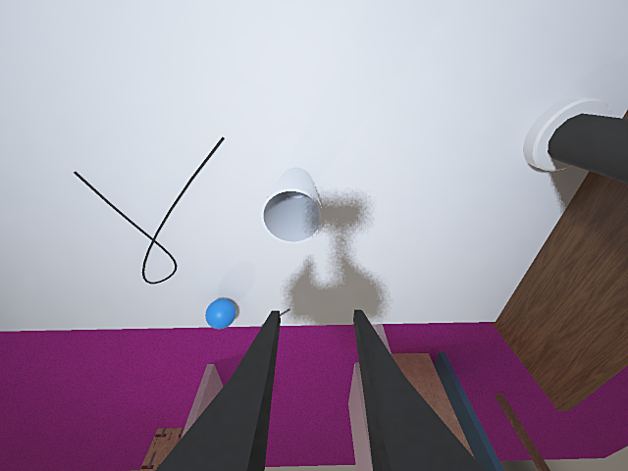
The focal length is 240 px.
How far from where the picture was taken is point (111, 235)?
40.2 centimetres

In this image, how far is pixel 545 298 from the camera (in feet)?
1.404

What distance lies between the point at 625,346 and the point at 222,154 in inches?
23.70

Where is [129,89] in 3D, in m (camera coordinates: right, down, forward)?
(-0.225, -0.177, 0.291)

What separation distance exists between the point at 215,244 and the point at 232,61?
0.270 metres

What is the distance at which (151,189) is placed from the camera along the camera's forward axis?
1.183 feet

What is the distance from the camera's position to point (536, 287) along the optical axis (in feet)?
1.458

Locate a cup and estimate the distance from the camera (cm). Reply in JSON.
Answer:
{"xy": [292, 208], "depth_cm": 34.4}

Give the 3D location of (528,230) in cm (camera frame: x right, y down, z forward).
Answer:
(36.8, -0.9, 41.2)

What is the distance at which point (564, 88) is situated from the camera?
0.981 feet

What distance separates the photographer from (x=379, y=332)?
1322 millimetres

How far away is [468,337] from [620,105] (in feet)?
6.529

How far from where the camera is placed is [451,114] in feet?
1.025

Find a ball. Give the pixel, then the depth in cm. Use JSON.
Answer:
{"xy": [221, 313], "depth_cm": 44.6}

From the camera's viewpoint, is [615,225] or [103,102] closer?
[103,102]

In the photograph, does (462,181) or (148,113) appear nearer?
(148,113)

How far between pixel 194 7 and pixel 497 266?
59.7cm

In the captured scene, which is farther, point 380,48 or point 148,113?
point 148,113

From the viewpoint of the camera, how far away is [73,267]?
43.8 cm
